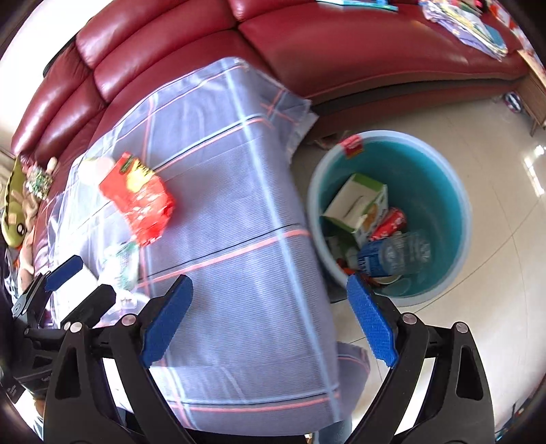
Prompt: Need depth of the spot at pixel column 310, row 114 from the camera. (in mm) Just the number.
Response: 442

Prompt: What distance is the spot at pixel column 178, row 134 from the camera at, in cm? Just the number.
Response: 27.8

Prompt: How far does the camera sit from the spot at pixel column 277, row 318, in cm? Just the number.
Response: 16.9

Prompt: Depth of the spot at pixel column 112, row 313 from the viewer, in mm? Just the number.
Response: 200

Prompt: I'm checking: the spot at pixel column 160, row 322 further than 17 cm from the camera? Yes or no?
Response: no

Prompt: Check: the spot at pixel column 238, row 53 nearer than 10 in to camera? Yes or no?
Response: no

